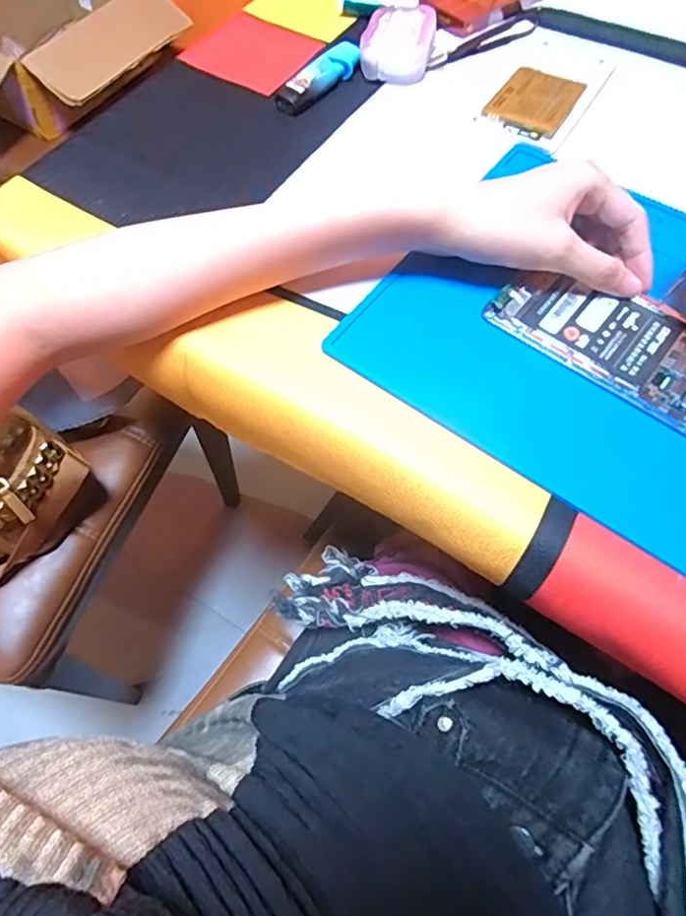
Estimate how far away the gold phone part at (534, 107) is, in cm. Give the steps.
Edges: (482, 114), (586, 86)
Actual size across the line of sight ≈ 8.0 cm
Size in pixels = √((586 - 482)² + (114 - 86)²) = 108 px
Focal length ≈ 560 px
Distance = focal length × actual size / size in pixels = 560 × 8.0 / 108 = 41.5 cm
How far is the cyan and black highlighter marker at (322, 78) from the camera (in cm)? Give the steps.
Edges: (276, 106), (358, 48)
Actual size across the line of sight ≈ 7.7 cm
Size in pixels = √((358 - 276)² + (106 - 48)²) = 100 px
Distance = focal length × actual size / size in pixels = 560 × 7.7 / 100 = 43.1 cm
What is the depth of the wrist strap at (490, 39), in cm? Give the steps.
Edges: (431, 51), (540, 12)
Actual size across the line of sight ≈ 9.3 cm
Size in pixels = √((540 - 431)² + (51 - 12)²) = 116 px
Distance = focal length × actual size / size in pixels = 560 × 9.3 / 116 = 44.9 cm
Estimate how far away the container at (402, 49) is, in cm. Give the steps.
Edges: (400, 6), (400, 85)
Actual size across the line of sight ≈ 6.1 cm
Size in pixels = 85 - 6 = 79 px
Distance = focal length × actual size / size in pixels = 560 × 6.1 / 79 = 43.2 cm
